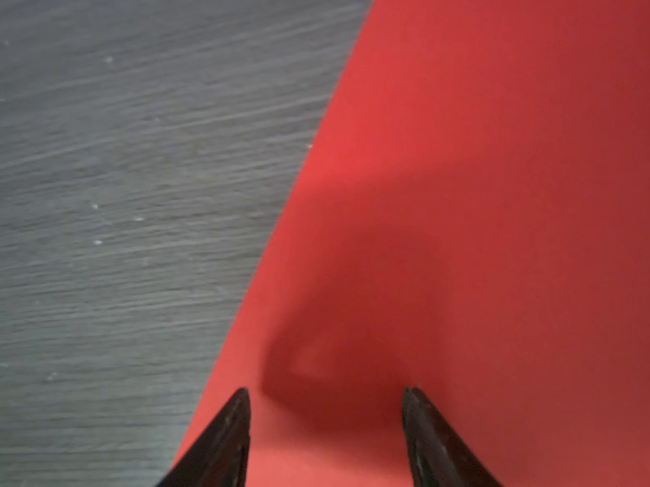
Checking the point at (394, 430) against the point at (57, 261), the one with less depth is the point at (394, 430).
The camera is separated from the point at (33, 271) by 12 centimetres.
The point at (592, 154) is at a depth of 9 centimetres.
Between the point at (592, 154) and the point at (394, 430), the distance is 11 centimetres.
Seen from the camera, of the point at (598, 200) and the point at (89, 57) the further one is the point at (89, 57).
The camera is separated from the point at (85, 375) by 12 centimetres.
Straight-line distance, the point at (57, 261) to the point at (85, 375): 5 centimetres.
